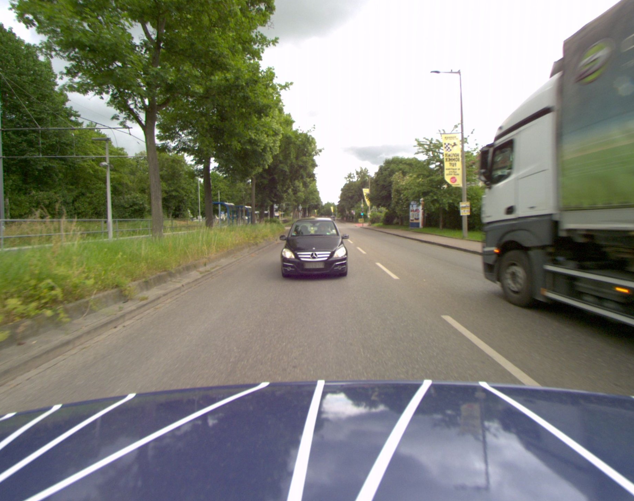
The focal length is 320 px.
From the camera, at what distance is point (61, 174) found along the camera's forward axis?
1125 inches

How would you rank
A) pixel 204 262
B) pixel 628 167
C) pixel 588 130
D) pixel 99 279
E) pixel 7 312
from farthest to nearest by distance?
1. pixel 204 262
2. pixel 99 279
3. pixel 7 312
4. pixel 588 130
5. pixel 628 167

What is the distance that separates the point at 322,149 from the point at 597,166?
2636 cm

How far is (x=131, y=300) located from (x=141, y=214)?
3446cm

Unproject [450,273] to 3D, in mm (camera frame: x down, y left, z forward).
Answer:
(653, -4031, 9553)

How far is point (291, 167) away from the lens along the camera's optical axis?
27963mm

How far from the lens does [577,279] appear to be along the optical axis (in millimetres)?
4157

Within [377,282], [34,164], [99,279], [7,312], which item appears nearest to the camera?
[7,312]

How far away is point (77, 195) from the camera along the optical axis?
2713cm

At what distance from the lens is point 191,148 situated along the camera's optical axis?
537 inches

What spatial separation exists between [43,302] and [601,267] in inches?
276

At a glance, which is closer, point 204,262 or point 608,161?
point 608,161

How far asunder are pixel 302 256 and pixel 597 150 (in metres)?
5.84

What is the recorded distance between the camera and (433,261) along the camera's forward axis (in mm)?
12096

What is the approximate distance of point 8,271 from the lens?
429 cm

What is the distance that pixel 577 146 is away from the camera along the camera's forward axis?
3919 millimetres

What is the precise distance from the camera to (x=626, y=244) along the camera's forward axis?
3431 millimetres

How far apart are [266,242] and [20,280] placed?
1619 cm

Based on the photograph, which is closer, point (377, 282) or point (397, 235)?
point (377, 282)

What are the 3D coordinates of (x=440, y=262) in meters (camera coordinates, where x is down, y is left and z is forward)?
(0.42, -4.58, 11.72)

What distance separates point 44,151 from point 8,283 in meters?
26.0

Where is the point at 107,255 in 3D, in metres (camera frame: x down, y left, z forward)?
(0.09, 4.32, 6.63)

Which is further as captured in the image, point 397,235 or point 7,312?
point 397,235
